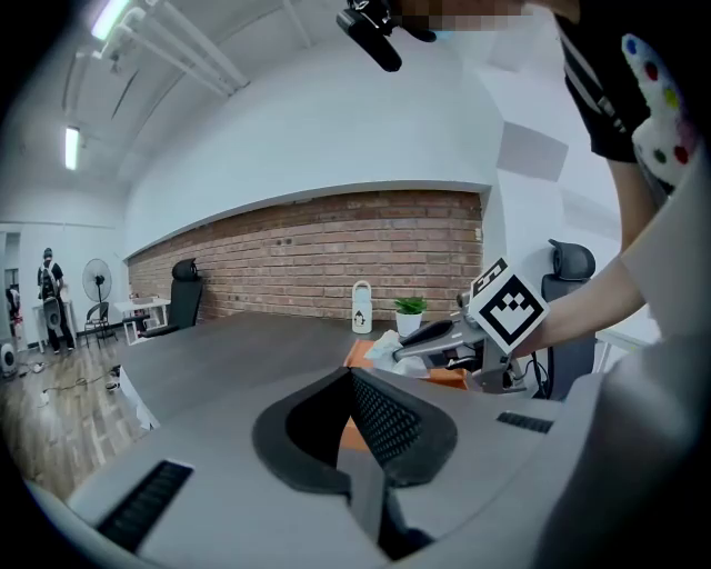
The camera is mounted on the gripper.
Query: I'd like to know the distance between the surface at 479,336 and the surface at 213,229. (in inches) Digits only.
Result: 65.4
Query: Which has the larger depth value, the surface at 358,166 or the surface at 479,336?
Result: surface at 358,166
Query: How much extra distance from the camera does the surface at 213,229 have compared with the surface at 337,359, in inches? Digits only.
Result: 23.3
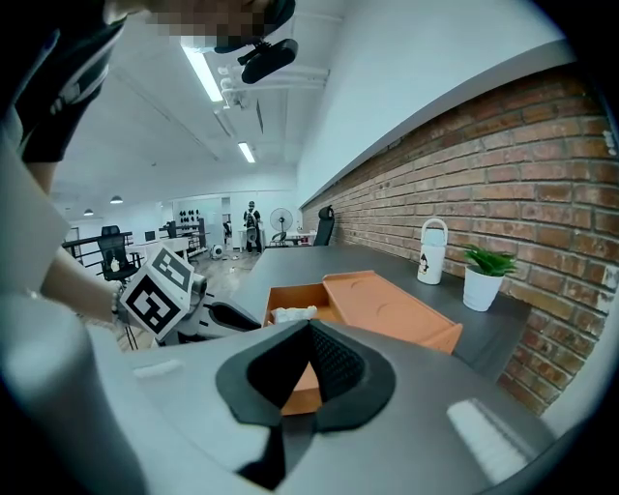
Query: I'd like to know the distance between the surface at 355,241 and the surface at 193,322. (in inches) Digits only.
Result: 53.8
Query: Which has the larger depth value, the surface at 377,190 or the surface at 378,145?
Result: surface at 377,190
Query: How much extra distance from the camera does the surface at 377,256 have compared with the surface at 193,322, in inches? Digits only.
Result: 27.5
